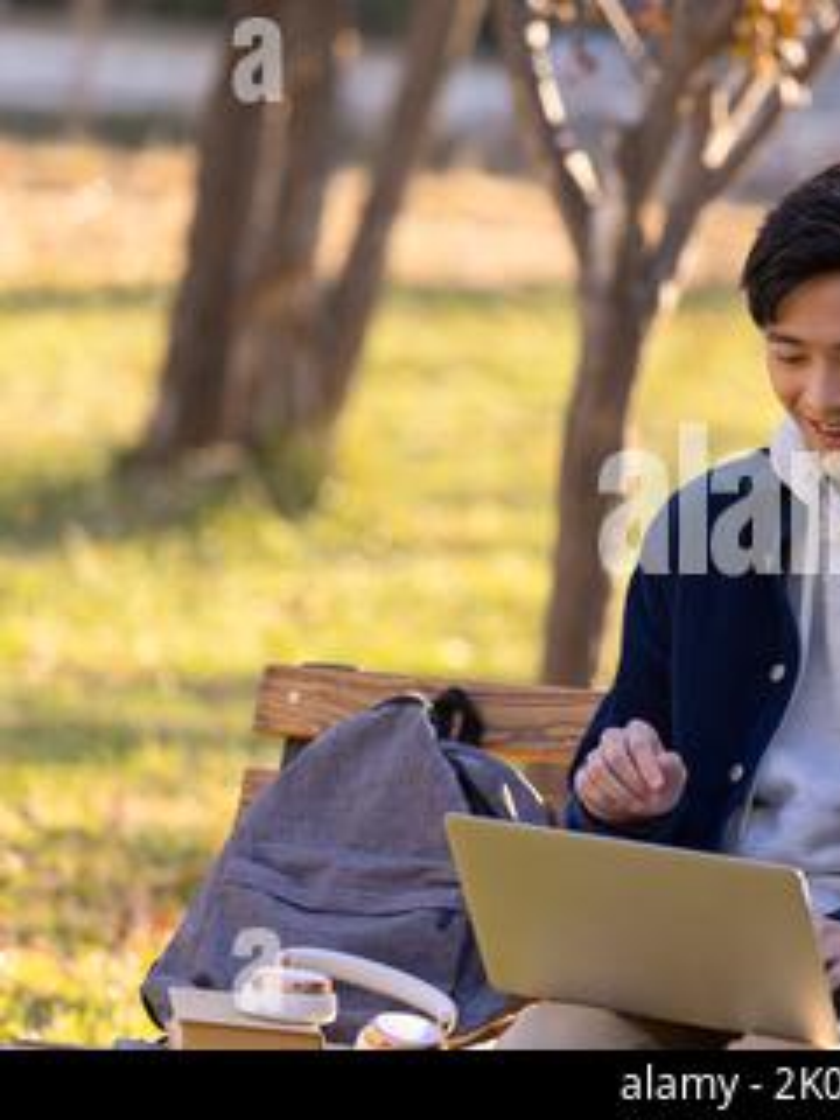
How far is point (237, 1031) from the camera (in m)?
7.480
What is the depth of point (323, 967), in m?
7.641
